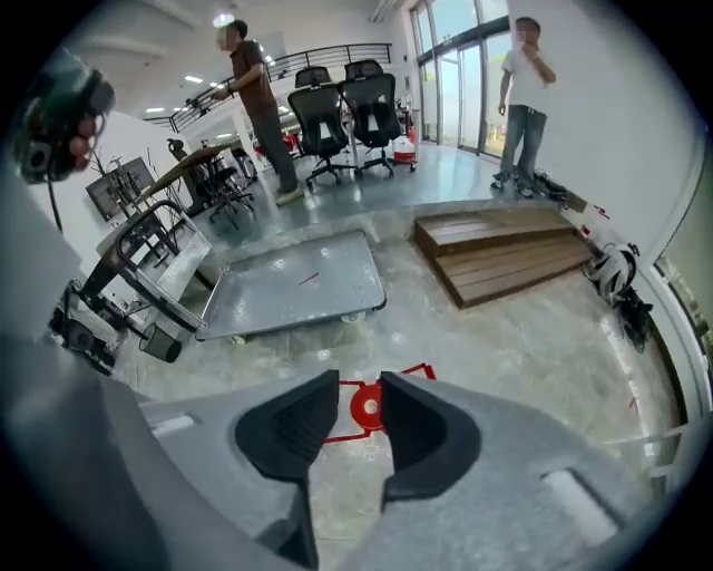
Question: Which is the more distant of the spot at pixel (x=433, y=288) and the spot at pixel (x=325, y=233)? Tell me briefly.
Answer: The spot at pixel (x=325, y=233), by depth.

Question: Depth to the low wooden platform @ (x=502, y=255), please. Round it. Tell me briefly.
Answer: Roughly 36 in from the viewpoint.

Question: Find the distance between the spot at pixel (x=338, y=197) and the camera. Round it. Tell me briefly.
Answer: It's about 52 in away.

Question: Along the viewing direction, how far away is the spot at pixel (x=435, y=274)? Round it. Tell me briefly.
Answer: Depth: 40 in.

Question: depth of the spot at pixel (x=272, y=380)
Round it. Tell me briefly.
Answer: That's 29 in.

Question: Now find how far the low wooden platform @ (x=502, y=255) is from the spot at pixel (x=325, y=233). Round it. Tell me briefly.
Answer: Approximately 48 in.

